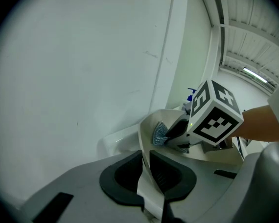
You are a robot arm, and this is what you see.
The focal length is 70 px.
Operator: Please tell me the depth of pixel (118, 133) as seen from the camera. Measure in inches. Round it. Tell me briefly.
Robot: The range from the camera to pixel (118, 133) is 7 inches.
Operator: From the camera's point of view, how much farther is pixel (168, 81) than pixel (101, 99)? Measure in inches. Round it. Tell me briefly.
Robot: From the viewpoint, pixel (168, 81) is farther than pixel (101, 99) by approximately 4 inches.
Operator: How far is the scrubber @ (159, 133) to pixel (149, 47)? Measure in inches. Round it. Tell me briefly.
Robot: As the crow flies, the scrubber @ (159, 133) to pixel (149, 47) is 9 inches.
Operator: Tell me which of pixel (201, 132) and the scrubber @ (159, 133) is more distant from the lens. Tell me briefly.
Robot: Of pixel (201, 132) and the scrubber @ (159, 133), the camera is farther from the scrubber @ (159, 133).
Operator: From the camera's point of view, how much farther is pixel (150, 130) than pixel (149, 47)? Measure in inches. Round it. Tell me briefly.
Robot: Pixel (150, 130) is farther from the camera than pixel (149, 47) by 2 inches.
